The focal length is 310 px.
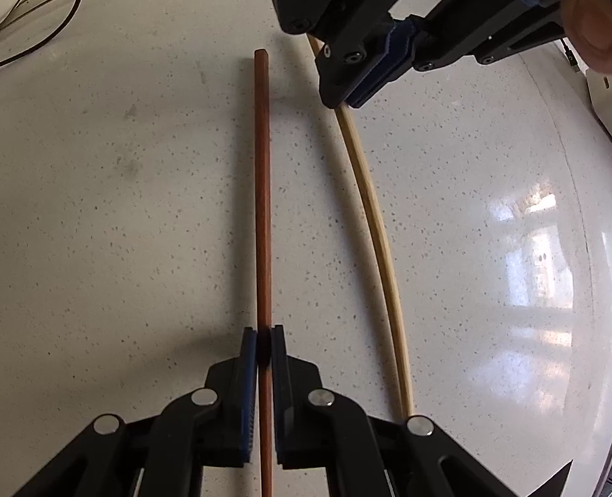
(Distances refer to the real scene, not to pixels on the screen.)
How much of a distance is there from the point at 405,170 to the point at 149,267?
134 millimetres

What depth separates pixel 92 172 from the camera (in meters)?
0.131

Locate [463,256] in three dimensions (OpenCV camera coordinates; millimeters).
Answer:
(84, 3, 152)

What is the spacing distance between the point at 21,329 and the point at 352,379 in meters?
0.180

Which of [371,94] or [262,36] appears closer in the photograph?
[371,94]

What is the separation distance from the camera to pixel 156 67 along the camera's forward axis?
0.142 m

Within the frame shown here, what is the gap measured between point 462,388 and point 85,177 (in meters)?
0.230

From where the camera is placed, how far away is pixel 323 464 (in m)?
0.062

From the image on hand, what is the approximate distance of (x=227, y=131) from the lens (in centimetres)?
14.3

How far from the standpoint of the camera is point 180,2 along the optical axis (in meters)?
0.150

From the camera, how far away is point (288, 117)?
0.484 ft

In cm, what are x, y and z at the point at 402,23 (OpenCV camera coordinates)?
(3.7, -8.0, 8.7)

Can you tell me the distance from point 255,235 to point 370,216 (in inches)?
2.11

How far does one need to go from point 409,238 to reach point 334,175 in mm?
47

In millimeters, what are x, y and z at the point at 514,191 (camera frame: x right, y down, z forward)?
(132, -36, 163)

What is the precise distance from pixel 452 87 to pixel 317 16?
0.447ft

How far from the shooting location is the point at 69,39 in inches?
5.38

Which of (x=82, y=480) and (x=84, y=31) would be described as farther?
(x=84, y=31)

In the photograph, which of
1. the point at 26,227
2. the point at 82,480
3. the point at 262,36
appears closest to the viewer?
the point at 82,480

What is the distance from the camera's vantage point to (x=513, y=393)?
149 millimetres

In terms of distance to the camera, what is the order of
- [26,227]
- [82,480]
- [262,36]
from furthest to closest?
[262,36] → [26,227] → [82,480]

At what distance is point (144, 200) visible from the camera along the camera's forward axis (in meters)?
0.134
